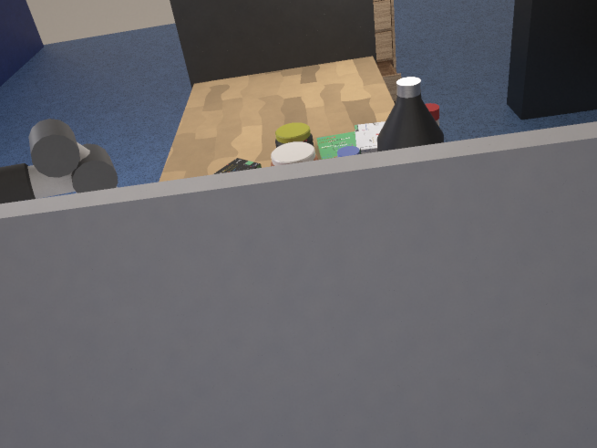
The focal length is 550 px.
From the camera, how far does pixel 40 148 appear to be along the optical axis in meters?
0.608

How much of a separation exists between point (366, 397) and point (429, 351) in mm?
70

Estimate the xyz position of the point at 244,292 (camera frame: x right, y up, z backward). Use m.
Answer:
(-0.039, -0.049, -0.394)

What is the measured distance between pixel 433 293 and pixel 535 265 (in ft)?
0.233

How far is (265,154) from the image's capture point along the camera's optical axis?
128.4 centimetres

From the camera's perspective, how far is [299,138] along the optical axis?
3.564 ft

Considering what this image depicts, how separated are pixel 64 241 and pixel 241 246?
119mm

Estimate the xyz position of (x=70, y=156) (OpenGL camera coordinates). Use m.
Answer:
(-0.263, 0.078, -0.626)

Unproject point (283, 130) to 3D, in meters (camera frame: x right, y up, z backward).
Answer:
(-0.032, 0.190, -1.116)

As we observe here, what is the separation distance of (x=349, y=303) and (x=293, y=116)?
1096mm

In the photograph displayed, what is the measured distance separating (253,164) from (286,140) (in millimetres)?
80

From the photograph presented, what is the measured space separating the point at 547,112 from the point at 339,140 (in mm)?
1681

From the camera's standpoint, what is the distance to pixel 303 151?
1015 mm

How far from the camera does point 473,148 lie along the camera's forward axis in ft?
1.127

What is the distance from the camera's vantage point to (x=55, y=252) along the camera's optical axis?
36.9 centimetres

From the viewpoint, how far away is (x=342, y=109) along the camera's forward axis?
1438 millimetres

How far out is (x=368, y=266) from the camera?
384 mm

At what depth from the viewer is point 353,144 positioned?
1.229 metres
